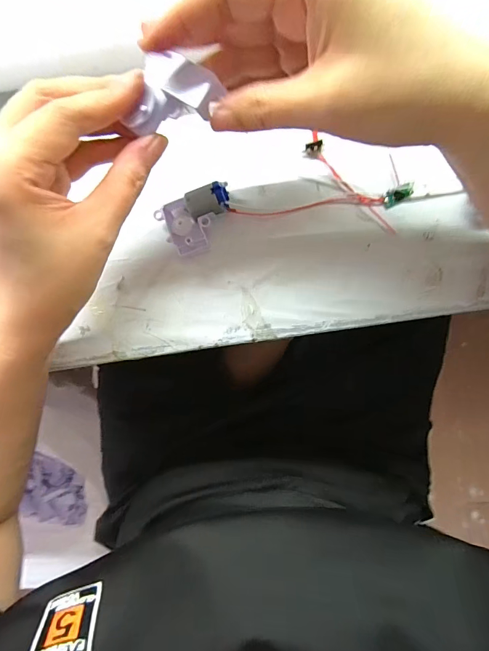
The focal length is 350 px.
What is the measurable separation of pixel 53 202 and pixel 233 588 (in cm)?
23.7

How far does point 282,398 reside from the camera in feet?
1.343

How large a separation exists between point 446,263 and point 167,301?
0.611 feet

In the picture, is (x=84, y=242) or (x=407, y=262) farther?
(x=407, y=262)

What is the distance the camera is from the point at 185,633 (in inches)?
7.50

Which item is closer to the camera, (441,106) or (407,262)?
(441,106)

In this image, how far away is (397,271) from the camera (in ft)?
0.757

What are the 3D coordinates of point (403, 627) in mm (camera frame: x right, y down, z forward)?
(81, 154, 178)

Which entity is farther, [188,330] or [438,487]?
[438,487]

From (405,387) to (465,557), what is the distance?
21.5cm

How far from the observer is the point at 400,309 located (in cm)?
23.0

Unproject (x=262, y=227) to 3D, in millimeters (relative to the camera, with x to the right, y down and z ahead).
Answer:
(12, -66, 235)

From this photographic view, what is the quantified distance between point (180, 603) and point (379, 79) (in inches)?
10.95

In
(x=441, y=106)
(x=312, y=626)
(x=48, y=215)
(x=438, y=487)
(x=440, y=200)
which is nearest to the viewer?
(x=441, y=106)

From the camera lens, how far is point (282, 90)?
14.8 cm

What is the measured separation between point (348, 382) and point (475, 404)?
2.214ft

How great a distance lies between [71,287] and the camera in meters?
0.178

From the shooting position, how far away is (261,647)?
0.188 meters

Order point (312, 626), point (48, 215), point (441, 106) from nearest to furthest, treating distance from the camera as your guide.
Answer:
point (441, 106) < point (48, 215) < point (312, 626)

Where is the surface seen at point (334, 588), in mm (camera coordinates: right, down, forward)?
(52, 153, 204)

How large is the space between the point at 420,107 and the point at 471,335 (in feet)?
2.905

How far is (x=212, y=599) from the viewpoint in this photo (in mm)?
207

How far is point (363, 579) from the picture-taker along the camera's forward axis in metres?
0.202
